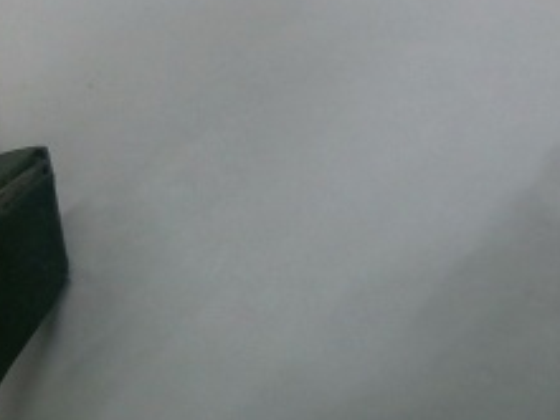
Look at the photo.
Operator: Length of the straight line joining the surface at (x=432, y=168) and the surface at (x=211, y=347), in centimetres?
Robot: 5.1 cm.
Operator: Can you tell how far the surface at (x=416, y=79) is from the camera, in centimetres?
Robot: 11.0 cm.
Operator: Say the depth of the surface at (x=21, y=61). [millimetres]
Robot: 111 mm.
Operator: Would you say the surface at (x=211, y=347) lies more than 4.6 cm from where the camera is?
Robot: Yes.
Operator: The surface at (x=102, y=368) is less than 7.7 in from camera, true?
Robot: Yes.
